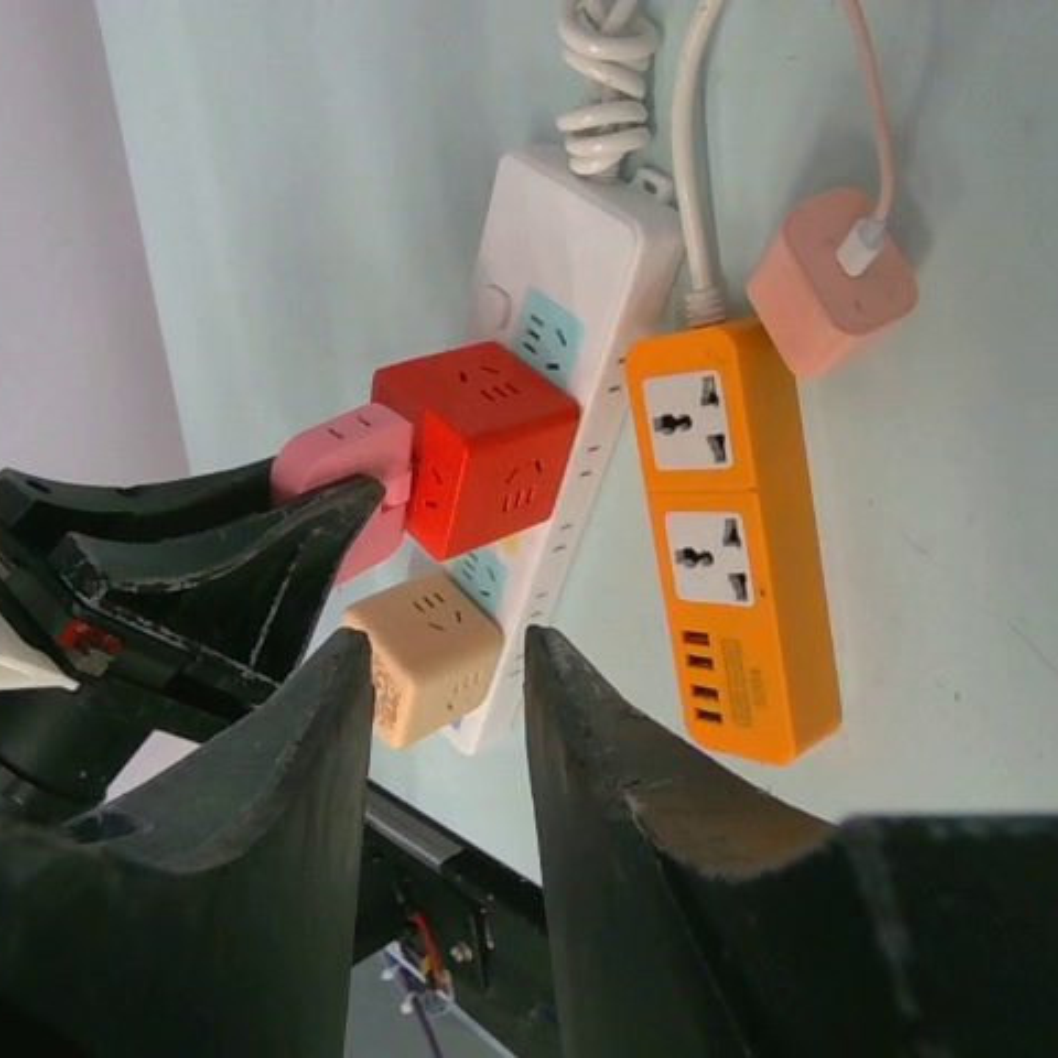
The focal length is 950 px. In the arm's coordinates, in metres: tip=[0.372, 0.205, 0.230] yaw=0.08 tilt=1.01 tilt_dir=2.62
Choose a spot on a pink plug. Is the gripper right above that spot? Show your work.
Pink plug: pixel (349, 459)
Spot straight below the gripper: (1043, 423)
Offset right in the picture: about -0.166 m
Offset up in the picture: about -0.027 m
Picture right, in the arm's axes = (cos(yaw), sin(yaw)) = (cos(0.08), sin(0.08)) = (0.997, 0.080)
Picture up, in the arm's axes = (-sin(yaw), cos(yaw)) = (-0.080, 0.997)
Move = offset right * picture right + offset up * picture up = -0.166 * (0.997, 0.080) + (-0.027) * (-0.080, 0.997) = (-0.163, -0.040) m
Target = tip + move = (0.372, 0.205) + (-0.163, -0.040) = (0.209, 0.165) m
Distance to move = sqrt((-0.163)^2 + (-0.040)^2) = 0.168 m
Lined up (within 0.02 m)? 0.168 >= 0.02, so no
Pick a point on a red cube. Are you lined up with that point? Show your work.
Red cube: pixel (477, 448)
Spot straight below the gripper: (1043, 423)
Offset right in the picture: about -0.149 m
Offset up in the picture: about -0.026 m
Picture right, in the arm's axes = (cos(yaw), sin(yaw)) = (cos(0.08), sin(0.08)) = (0.997, 0.080)
Picture up, in the arm's axes = (-sin(yaw), cos(yaw)) = (-0.080, 0.997)
Move = offset right * picture right + offset up * picture up = -0.149 * (0.997, 0.080) + (-0.026) * (-0.080, 0.997) = (-0.146, -0.038) m
Target = tip + move = (0.372, 0.205) + (-0.146, -0.038) = (0.226, 0.167) m
Distance to move = sqrt((-0.146)^2 + (-0.038)^2) = 0.151 m
Lined up (within 0.02 m)? 0.151 >= 0.02, so no
